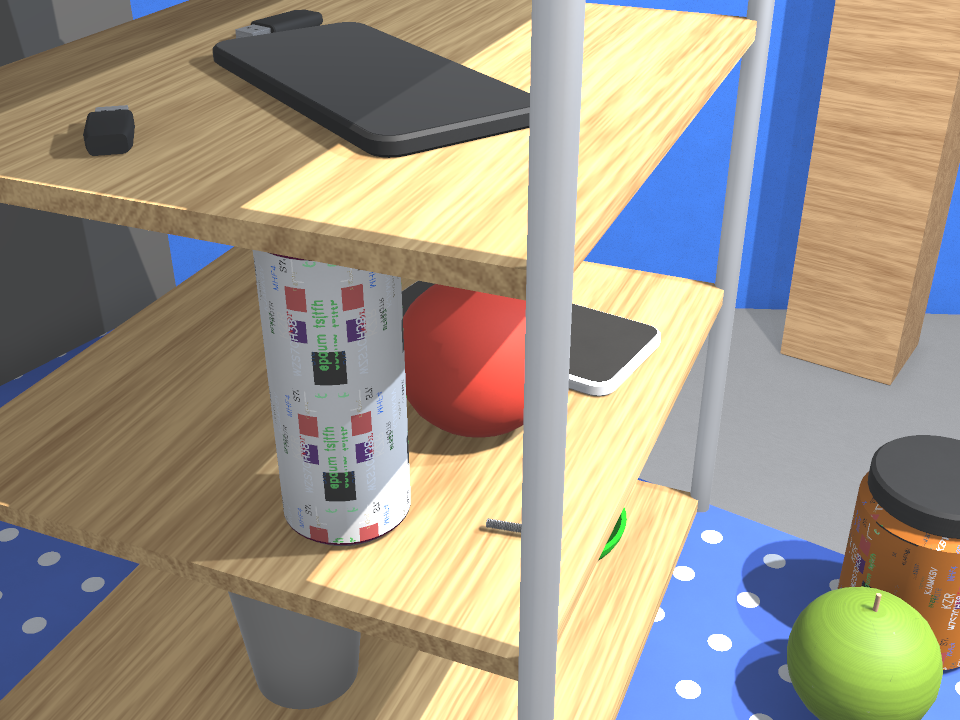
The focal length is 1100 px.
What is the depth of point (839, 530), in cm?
212.2
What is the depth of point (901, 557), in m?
0.568
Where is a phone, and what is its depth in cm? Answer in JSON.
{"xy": [376, 88], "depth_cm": 43.4}
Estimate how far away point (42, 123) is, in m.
0.424
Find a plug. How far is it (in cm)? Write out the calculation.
Pixel: (281, 23)
Endpoints: (235, 29), (321, 15)
Size in pixels = √((321 - 235)² + (29 - 15)²) = 87 px
True size ≈ 4.5 cm
Depth = focal length · true size / size in pixels = 1100 · 4.5 / 87 = 56.9 cm
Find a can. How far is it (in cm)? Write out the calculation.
Pixel: (336, 396)
Endpoints: (271, 401), (405, 385)
Size in pixels = √((405 - 271)² + (401 - 385)²) = 135 px
True size ≈ 5.1 cm
Depth = focal length · true size / size in pixels = 1100 · 5.1 / 135 = 41.6 cm
